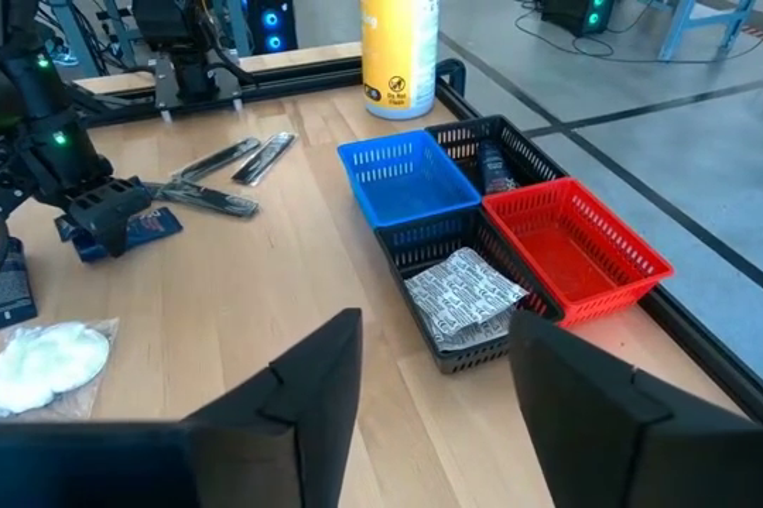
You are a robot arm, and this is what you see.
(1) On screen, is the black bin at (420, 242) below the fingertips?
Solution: No.
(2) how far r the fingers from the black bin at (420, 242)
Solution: About 354 mm.
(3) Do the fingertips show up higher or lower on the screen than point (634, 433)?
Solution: Higher.
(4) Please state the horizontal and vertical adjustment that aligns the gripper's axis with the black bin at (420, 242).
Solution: Right 12 mm / down 97 mm.
